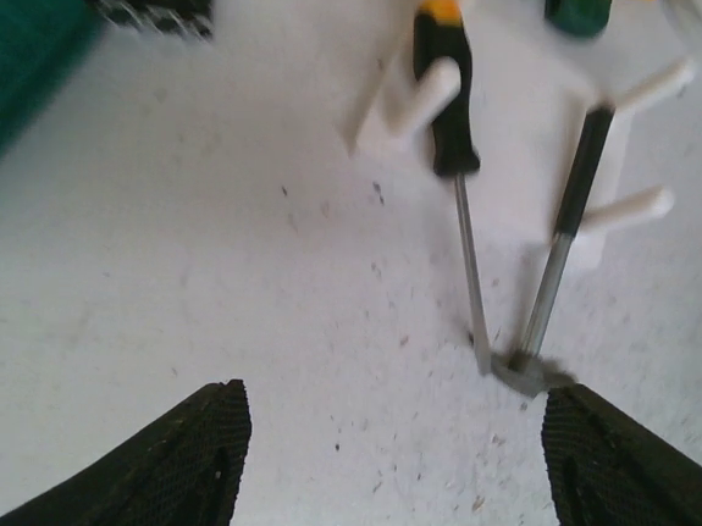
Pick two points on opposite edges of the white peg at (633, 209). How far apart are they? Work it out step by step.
Physical size ~ 5.3 cm
Endpoints: (580, 228), (674, 196)
Apparent size = sqrt((674 - 580)**2 + (228 - 196)**2) = 99 px
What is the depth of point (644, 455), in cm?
6.5
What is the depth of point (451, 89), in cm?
20.2
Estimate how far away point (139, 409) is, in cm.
20.0
